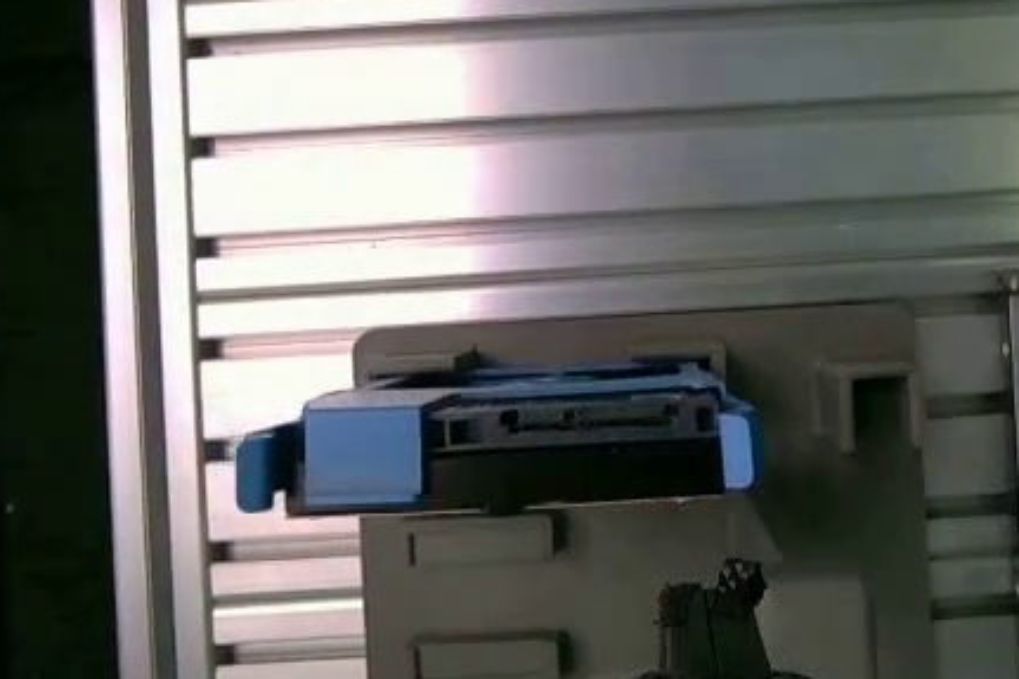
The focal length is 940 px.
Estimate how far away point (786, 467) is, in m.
0.361
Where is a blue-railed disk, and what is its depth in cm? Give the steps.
Pixel: (521, 443)
Opposite edges: (240, 445), (758, 428)
Size in pixels = sqrt((758 - 240)**2 + (445 - 428)**2) = 518 px
True size ~ 11.2 cm
Depth = focal length * true size / size in pixels = 940 * 11.2 / 518 = 20.3 cm
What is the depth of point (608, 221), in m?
0.368
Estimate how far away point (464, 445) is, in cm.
21.2
